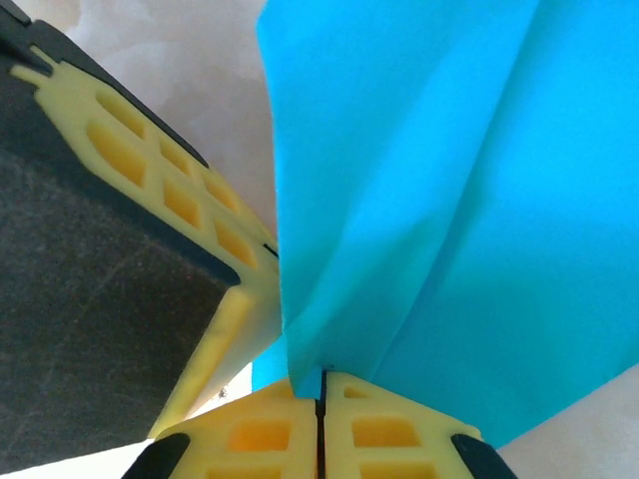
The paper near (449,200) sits eight centimetres from the camera.
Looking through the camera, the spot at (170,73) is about eleven centimetres away.
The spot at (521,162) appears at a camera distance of eight centimetres.
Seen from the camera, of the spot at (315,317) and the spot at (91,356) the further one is the spot at (315,317).
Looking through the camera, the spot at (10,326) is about four centimetres away.
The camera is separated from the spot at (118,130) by six centimetres.
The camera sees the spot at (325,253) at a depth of eight centimetres.
